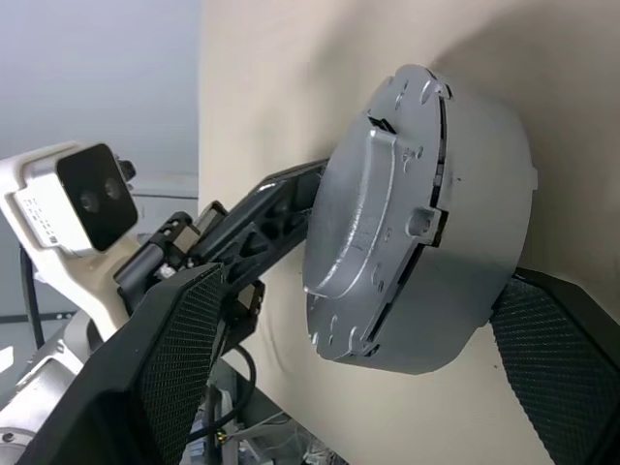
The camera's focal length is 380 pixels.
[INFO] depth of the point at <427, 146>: 7.7 cm
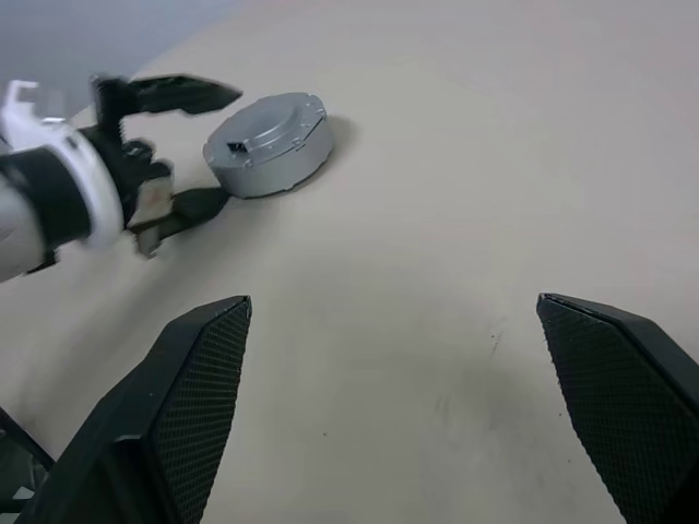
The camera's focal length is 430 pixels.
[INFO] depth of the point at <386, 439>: 16.8 cm
